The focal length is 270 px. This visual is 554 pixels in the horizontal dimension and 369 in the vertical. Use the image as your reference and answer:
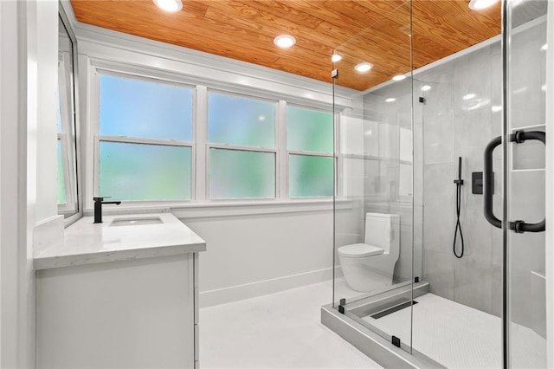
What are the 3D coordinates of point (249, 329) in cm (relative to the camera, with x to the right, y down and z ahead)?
(-21, 113, 207)

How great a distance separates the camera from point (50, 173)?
1.08 m

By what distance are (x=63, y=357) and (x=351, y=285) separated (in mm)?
2025

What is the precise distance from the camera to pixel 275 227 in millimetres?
2850

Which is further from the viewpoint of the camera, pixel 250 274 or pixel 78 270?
pixel 250 274

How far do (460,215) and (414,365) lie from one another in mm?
1481

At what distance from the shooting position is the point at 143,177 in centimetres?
237

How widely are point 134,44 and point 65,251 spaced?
195 centimetres

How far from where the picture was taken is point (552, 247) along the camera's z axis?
78cm

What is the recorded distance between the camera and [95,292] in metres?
0.93

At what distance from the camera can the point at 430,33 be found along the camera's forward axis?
2137 mm

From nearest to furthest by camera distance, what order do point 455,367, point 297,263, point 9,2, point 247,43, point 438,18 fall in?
point 9,2 → point 455,367 → point 438,18 → point 247,43 → point 297,263

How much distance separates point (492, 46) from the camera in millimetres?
2182

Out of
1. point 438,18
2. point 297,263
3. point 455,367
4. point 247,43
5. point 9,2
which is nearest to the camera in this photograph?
point 9,2

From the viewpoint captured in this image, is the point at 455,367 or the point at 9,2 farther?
the point at 455,367

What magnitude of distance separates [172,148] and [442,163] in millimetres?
2510

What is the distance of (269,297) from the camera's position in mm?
2682

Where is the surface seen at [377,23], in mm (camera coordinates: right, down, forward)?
(783, -1246, 2062)

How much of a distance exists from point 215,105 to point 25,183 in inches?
79.8

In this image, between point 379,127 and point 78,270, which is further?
point 379,127

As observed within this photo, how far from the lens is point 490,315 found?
2.18 meters

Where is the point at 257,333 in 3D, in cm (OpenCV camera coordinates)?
(-15, 113, 202)

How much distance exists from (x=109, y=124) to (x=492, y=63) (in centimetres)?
321
